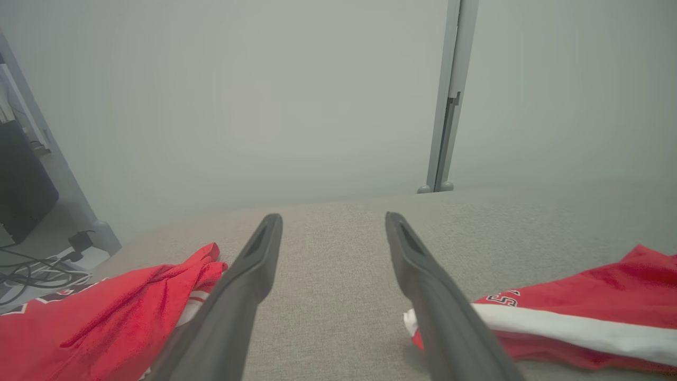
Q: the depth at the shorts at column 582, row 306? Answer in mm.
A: 208
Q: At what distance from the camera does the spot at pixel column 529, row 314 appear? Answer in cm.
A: 19.5
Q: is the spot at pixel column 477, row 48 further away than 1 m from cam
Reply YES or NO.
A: NO
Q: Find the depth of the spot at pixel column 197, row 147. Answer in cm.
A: 66.0
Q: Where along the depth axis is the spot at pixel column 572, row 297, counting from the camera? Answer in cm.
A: 23.6
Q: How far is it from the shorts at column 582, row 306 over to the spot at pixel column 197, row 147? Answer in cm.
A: 75.6
